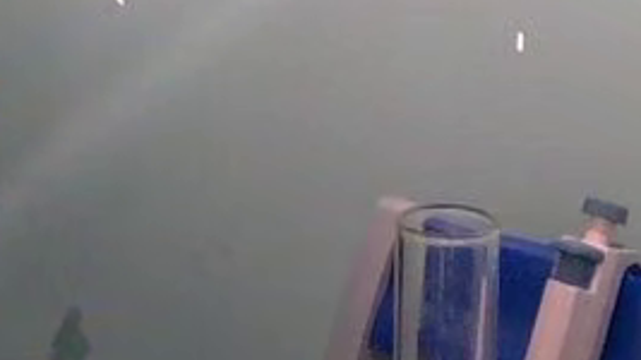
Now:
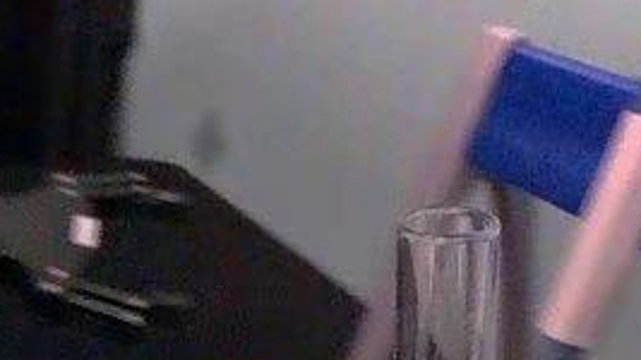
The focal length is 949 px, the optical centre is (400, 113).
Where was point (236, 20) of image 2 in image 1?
[97, 214]
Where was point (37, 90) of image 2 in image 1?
out of view
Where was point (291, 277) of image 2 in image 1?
out of view
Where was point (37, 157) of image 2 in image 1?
out of view
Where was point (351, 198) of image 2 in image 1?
out of view
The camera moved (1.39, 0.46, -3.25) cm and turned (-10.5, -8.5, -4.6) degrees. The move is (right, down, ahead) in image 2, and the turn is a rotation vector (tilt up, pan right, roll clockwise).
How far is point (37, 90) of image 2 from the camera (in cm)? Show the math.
In image 1: out of view, so can't triangulate
Estimated depth ~ 106.9 cm
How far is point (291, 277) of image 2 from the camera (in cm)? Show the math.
In image 1: out of view, so can't triangulate
Estimated depth ~ 79.2 cm
